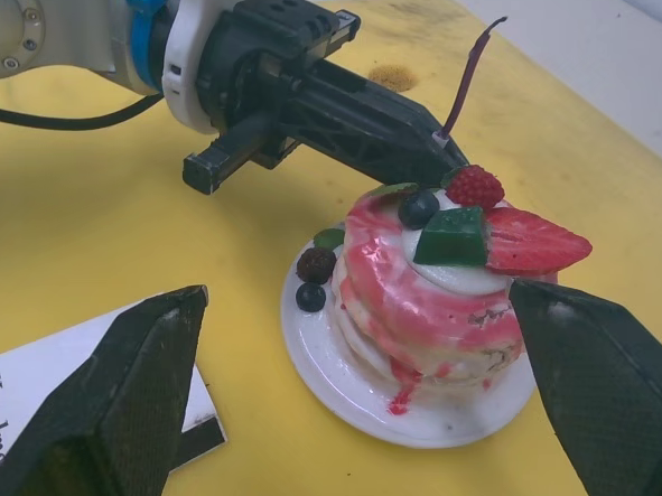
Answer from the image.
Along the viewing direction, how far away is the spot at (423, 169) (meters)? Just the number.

0.161

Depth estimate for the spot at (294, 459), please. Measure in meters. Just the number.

0.173

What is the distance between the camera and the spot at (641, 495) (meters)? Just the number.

0.063

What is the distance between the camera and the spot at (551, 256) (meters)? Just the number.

0.141

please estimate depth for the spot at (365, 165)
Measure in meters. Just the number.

0.166

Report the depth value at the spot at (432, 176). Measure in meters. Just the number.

0.161

